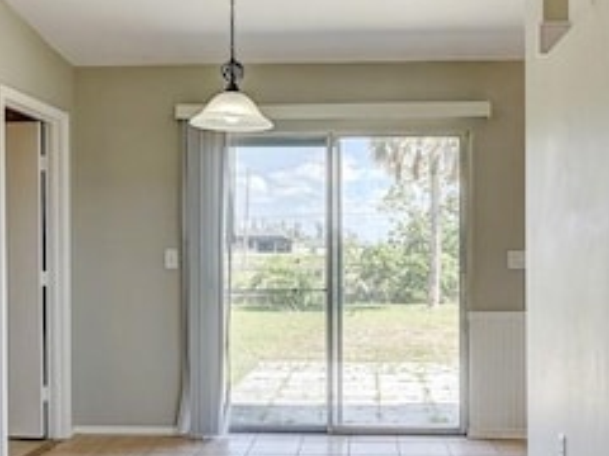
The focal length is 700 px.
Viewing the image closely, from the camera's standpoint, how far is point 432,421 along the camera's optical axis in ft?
15.4

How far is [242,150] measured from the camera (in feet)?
15.6

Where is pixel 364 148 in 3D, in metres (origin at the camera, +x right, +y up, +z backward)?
(0.41, 0.53, -4.70)

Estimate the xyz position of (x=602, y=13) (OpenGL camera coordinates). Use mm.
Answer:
(1093, 780, -2531)

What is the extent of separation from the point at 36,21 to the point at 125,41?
53 cm

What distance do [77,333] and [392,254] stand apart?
2.20 m

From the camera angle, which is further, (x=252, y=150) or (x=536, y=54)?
(x=252, y=150)

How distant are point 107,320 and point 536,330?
9.24ft

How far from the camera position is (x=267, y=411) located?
480 centimetres

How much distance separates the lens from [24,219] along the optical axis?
15.1 ft

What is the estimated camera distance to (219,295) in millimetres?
4655

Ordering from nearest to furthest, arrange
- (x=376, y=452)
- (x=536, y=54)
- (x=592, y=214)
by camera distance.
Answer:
(x=592, y=214), (x=536, y=54), (x=376, y=452)

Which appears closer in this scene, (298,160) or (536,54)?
(536,54)

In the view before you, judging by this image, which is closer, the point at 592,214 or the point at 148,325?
the point at 592,214

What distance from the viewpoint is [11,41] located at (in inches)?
159

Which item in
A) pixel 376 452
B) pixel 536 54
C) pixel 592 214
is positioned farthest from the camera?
pixel 376 452

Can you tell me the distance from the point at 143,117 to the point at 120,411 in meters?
2.01

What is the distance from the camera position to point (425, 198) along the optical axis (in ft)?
15.3

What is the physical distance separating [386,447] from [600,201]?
2.43m

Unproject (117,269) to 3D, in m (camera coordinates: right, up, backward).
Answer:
(-1.26, -0.29, -4.79)

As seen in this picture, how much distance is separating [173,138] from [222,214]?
2.07 feet

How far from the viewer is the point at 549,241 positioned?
3337 mm

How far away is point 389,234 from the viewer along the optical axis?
15.3 feet
